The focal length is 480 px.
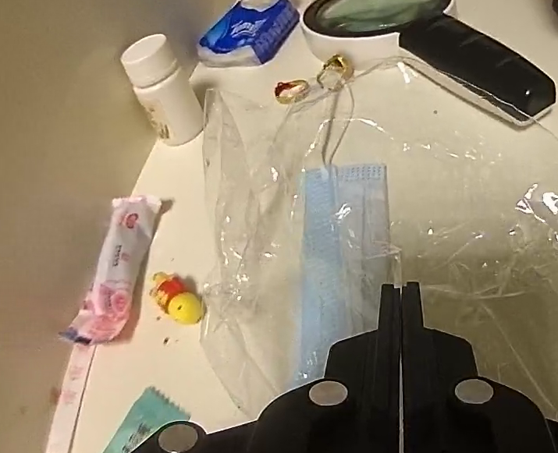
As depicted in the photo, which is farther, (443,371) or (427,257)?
(427,257)

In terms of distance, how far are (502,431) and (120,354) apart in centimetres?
18.0

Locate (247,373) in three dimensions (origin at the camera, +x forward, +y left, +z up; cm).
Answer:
(18.2, 1.4, -5.7)

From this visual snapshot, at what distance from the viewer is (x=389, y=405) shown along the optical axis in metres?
0.08

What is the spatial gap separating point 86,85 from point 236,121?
9.6 centimetres

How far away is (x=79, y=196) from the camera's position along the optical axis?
0.23m

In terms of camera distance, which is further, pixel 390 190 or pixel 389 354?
pixel 390 190

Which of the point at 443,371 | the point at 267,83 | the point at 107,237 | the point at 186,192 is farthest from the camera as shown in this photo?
the point at 267,83

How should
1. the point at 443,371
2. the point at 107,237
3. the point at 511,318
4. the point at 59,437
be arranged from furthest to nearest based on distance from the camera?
the point at 107,237 → the point at 59,437 → the point at 511,318 → the point at 443,371

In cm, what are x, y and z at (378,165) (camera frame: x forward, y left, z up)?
(22.7, -4.8, 2.9)

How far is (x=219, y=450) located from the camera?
75 millimetres

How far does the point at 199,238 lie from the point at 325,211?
6.4 cm

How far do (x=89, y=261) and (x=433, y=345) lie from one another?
0.19m

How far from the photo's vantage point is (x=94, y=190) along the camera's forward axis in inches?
9.54

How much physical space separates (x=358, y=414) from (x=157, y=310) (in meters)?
0.15

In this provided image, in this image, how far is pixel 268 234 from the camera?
221 millimetres

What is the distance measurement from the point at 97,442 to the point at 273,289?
4.11 inches

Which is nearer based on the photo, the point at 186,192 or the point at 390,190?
the point at 390,190

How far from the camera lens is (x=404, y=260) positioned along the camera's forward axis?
0.19 metres

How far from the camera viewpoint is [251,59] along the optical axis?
1.057 ft

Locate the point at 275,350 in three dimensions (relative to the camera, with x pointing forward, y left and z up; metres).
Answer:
(0.184, 0.003, -0.048)

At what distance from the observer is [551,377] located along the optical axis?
141 millimetres

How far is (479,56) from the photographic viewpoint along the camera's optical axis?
0.726ft
